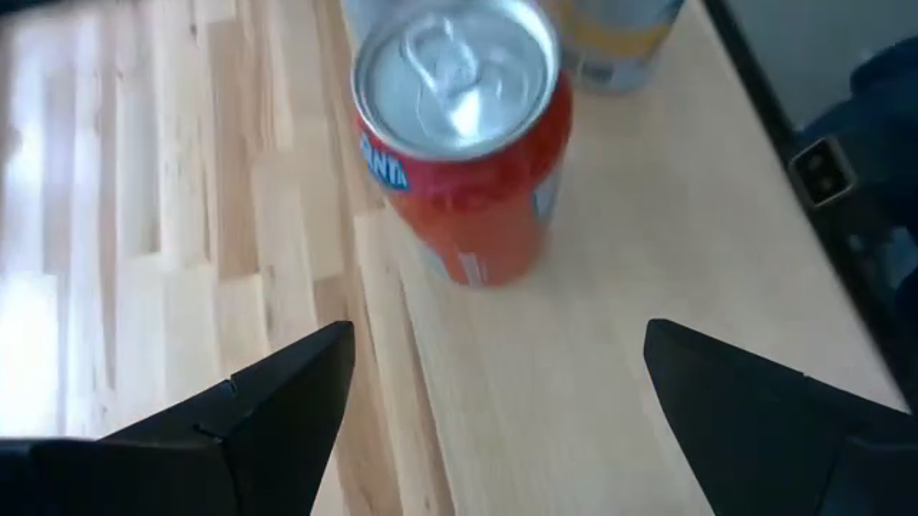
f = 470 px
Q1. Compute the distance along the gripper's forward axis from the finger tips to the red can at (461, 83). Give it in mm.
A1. Roughly 31 mm ahead of the tips.

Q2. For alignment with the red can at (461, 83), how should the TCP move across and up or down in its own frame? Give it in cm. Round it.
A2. Go 1 cm to the left and 6 cm up.

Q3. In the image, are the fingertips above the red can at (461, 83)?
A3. No.

